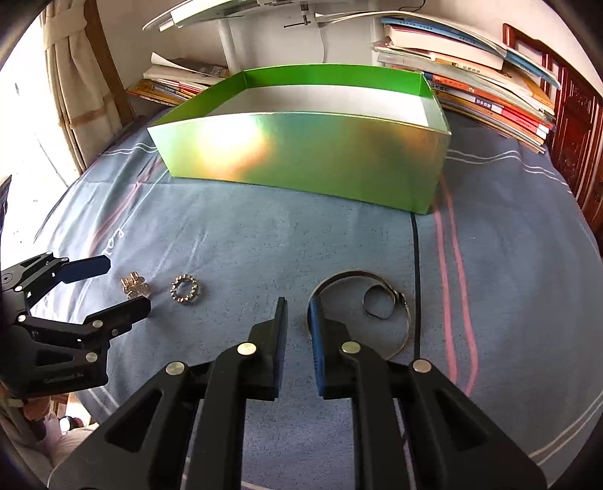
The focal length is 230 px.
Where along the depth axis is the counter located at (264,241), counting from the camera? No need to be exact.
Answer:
Roughly 7 in.
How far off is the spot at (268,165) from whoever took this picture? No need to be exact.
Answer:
Roughly 7 in.
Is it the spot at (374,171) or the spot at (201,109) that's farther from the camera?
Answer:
The spot at (201,109).
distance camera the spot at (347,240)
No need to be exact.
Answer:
Roughly 6 in.
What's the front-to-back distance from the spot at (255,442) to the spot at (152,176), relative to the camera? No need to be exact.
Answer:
Roughly 7 in.
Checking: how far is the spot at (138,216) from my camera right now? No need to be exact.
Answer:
Roughly 9 in.
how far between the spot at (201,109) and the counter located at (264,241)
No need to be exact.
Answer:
Roughly 9 in.
